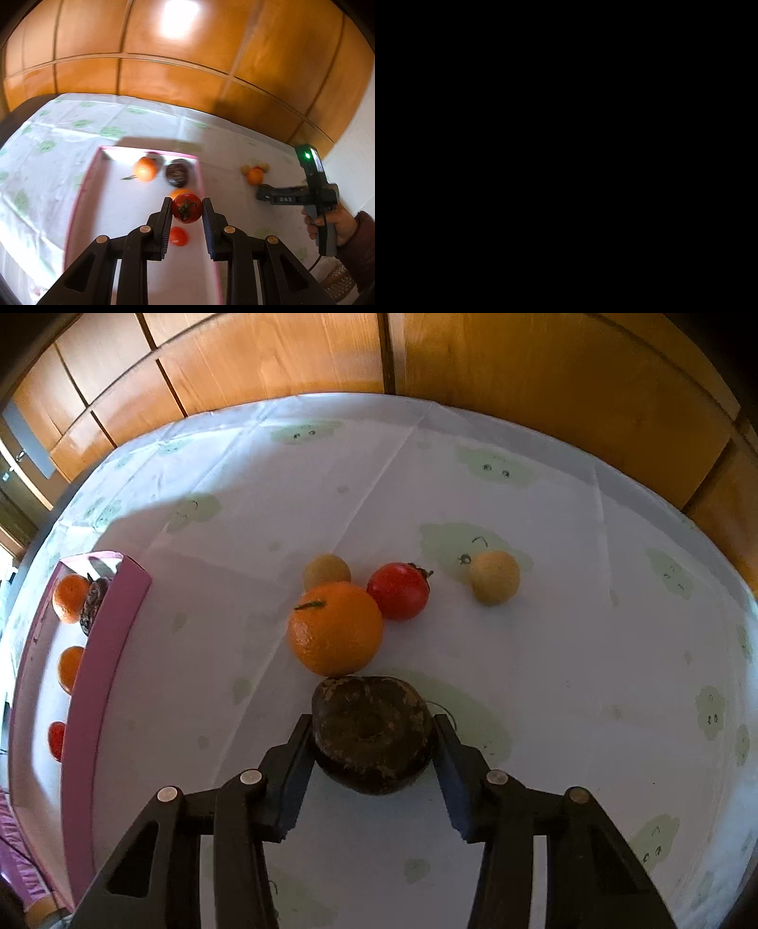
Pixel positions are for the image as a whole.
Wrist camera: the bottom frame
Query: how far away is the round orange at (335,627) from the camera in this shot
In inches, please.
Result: 4.2
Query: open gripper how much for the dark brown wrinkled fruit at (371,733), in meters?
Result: 0.043
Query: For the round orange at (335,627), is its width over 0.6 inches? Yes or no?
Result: yes
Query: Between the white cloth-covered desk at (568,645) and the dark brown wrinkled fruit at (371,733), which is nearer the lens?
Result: dark brown wrinkled fruit
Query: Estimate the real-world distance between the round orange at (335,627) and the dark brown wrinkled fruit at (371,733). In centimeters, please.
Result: 4.0
